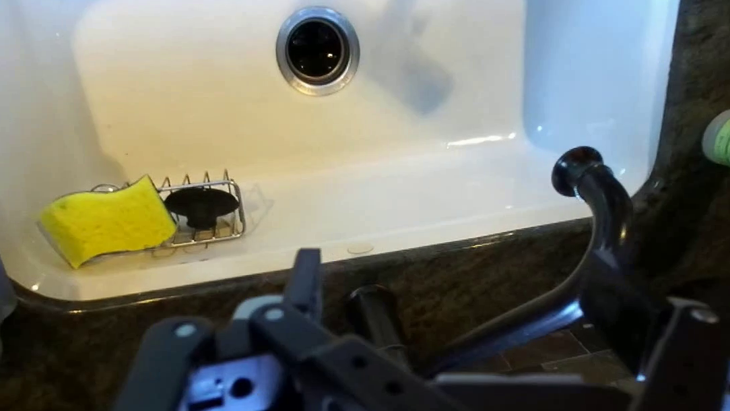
Is the camera closer to the spot at pixel (724,203) than to the yellow sponge near (108,222)? Answer yes or no.
No.

Which one is more in the foreground, the spot at pixel (576,312) or the spot at pixel (74,327)?
spot at pixel (576,312)

Depth reading at the spot at pixel (712,13)? Measure in inches. No need to be exact.
21

Camera-to-spot at pixel (326,65) range? Measure in inches. No need to be exact.
26

depth from camera for the spot at pixel (418,111)
Measure in inches. No need to be exact.
28

